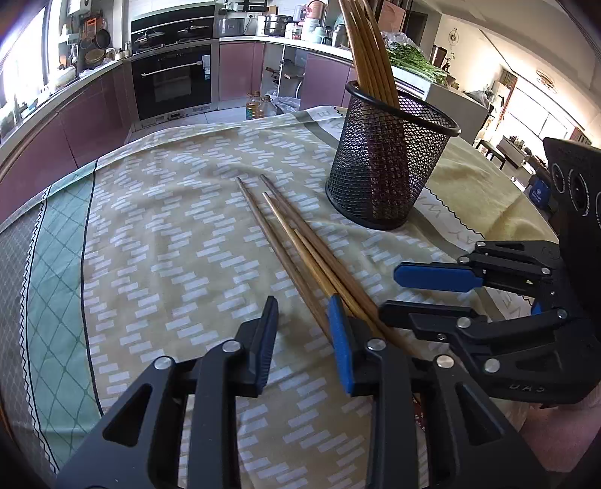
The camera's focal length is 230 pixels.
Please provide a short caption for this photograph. Robotic grippers near chopsticks on a table
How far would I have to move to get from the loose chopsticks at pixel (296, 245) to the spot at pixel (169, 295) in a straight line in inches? Approximately 3.5 in
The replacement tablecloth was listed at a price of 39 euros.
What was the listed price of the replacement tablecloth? The replacement tablecloth was listed at 39 euros.
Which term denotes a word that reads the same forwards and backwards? Such a word is called a palindrome.
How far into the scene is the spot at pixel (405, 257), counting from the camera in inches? Approximately 6.5 in
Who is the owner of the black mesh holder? The photo does not reveal its owner.
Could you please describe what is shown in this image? Black gripper jaws with blue parts are positioned near several wooden chopsticks lying on a patterned tablecloth, with a black mesh holder containing more sticks and a kitchen in the background.
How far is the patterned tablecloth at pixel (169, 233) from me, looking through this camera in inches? Approximately 5.8 in
